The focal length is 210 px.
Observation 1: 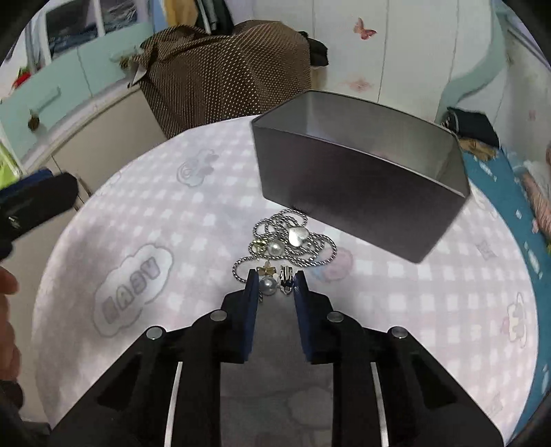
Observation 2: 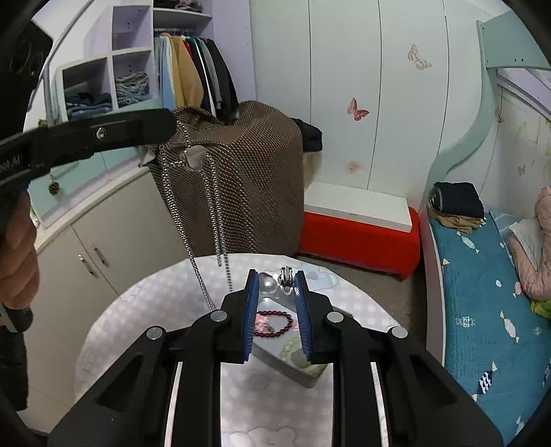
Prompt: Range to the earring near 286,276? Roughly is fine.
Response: It's about 13 cm away.

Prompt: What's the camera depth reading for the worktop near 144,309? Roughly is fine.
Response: Roughly 31 cm.

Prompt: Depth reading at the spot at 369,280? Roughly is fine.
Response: Maybe 114 cm.

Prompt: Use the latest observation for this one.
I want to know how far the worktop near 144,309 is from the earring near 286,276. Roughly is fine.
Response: About 33 cm.

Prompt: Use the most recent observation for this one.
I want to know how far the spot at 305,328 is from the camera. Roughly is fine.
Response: It's about 8 cm away.

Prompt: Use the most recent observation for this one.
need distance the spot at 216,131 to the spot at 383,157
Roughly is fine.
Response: About 92 cm, straight-line.

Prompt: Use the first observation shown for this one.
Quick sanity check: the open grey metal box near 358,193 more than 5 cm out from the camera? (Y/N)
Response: Y

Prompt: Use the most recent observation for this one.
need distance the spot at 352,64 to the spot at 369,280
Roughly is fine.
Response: My estimate is 124 cm.

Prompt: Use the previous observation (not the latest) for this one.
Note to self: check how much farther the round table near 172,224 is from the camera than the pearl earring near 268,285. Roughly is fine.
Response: The round table near 172,224 is 4 cm farther back.

